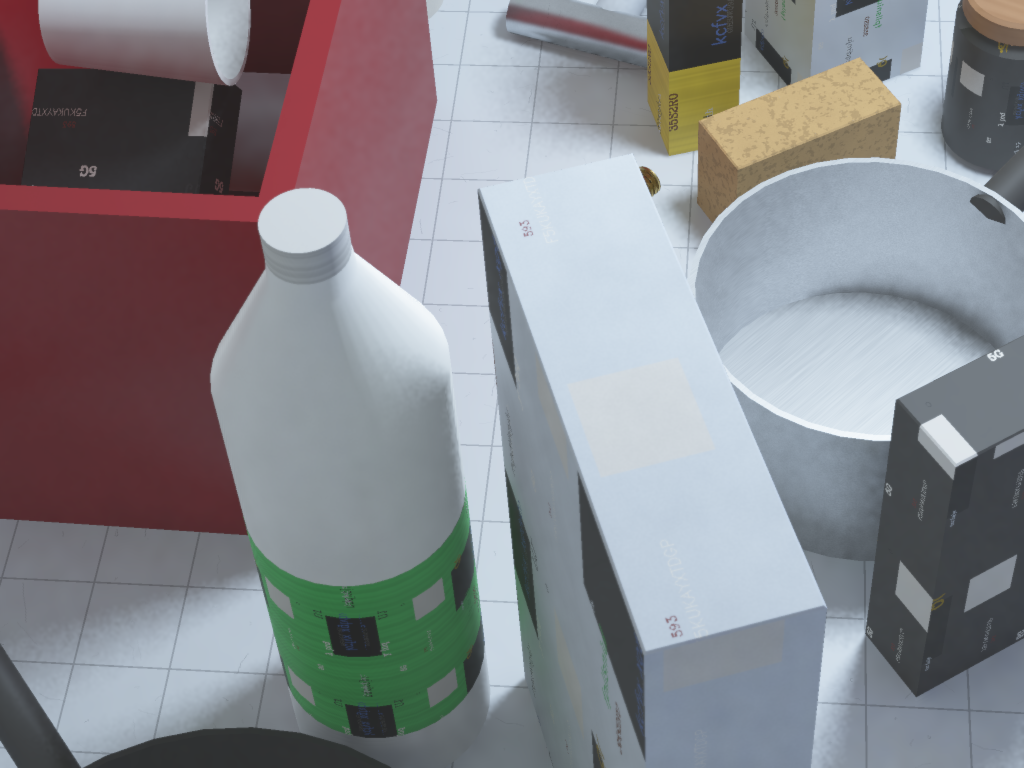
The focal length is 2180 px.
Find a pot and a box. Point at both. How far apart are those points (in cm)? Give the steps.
Pot: pixel (855, 317), depth ≈ 109.7 cm
Box: pixel (795, 132), depth ≈ 110.0 cm
Difference in the image plane ≈ 9.8 cm
Depth difference = 110.0 - 109.7 = 0.3 cm
Total distance = √(difference in the image plane² + depth difference²) = √(9.8² + 0.3²) = 9.8 cm
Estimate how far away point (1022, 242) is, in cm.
101.7
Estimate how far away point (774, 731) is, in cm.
67.2
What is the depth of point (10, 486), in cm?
103.0
